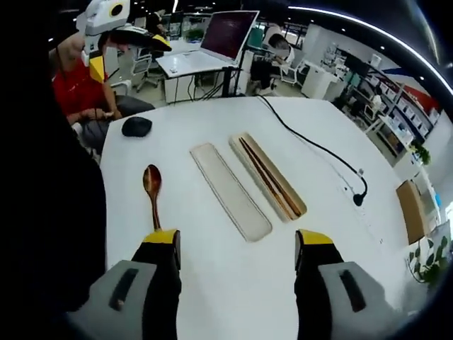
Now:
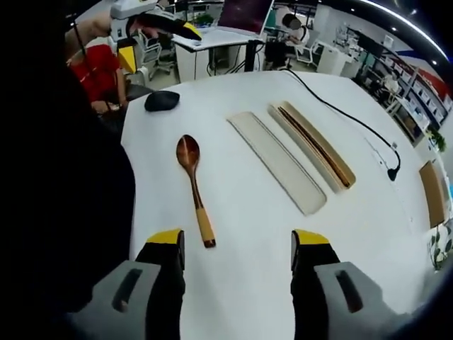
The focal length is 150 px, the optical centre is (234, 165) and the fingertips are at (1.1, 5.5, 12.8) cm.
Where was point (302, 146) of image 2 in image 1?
[255, 178]
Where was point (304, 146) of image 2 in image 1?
[256, 178]
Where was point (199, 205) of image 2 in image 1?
[158, 228]
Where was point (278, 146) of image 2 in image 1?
[231, 178]
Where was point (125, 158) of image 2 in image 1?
[101, 179]
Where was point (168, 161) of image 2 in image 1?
[135, 186]
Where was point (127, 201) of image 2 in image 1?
[103, 218]
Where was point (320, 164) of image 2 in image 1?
[271, 195]
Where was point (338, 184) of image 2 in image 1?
[287, 214]
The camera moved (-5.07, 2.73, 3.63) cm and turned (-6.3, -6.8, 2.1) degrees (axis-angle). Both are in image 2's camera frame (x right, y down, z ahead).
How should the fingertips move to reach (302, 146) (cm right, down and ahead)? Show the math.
Match in image 1: (255, 178)
Lens distortion: too large to triangulate
Depth ≈ 26.4 cm
Right of the camera ≈ 13.0 cm
Down from the camera ≈ -3.6 cm
Offset = (right, down, depth) − fingertips = (13.0, -3.6, 26.4) − (1.1, 5.5, 12.8) = (11.9, -9.1, 13.6) cm
Between the fingers? no
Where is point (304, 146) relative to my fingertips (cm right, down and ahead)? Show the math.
Match in image 1: (256, 178)
Lens distortion: too large to triangulate
Depth ≈ 26.2 cm
Right of the camera ≈ 13.3 cm
Down from the camera ≈ -3.6 cm
Offset = (right, down, depth) − fingertips = (13.3, -3.6, 26.2) − (1.1, 5.5, 12.8) = (12.2, -9.1, 13.4) cm
Between the fingers? no
